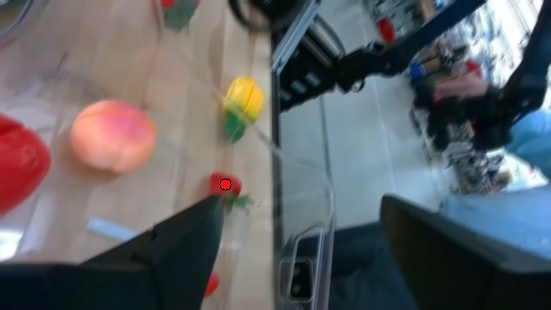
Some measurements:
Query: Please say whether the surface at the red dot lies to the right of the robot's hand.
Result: no
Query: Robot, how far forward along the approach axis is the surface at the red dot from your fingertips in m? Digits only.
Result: 0.158
